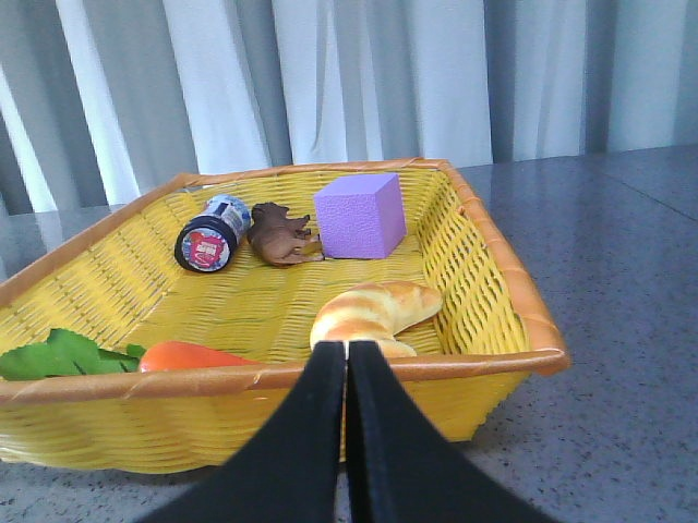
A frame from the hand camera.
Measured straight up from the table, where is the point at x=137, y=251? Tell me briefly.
Relative to the table, the height of the point at x=137, y=251 is 4.6cm.
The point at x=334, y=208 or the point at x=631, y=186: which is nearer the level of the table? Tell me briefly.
The one that's lower is the point at x=631, y=186.
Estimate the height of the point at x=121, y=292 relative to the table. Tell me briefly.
The point at x=121, y=292 is 3.3cm above the table.
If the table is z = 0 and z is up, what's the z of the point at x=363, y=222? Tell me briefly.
Measured up from the table, the point at x=363, y=222 is at 4.2cm.
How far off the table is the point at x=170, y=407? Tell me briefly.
Measured up from the table, the point at x=170, y=407 is at 6.5cm.
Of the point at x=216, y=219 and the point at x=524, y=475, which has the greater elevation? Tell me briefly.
The one that's higher is the point at x=216, y=219.
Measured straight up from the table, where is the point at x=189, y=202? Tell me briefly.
Relative to the table, the height of the point at x=189, y=202 is 4.8cm.
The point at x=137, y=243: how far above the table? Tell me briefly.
Relative to the table, the height of the point at x=137, y=243 is 5.0cm.
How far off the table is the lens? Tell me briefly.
The lens's height over the table is 19.2cm.
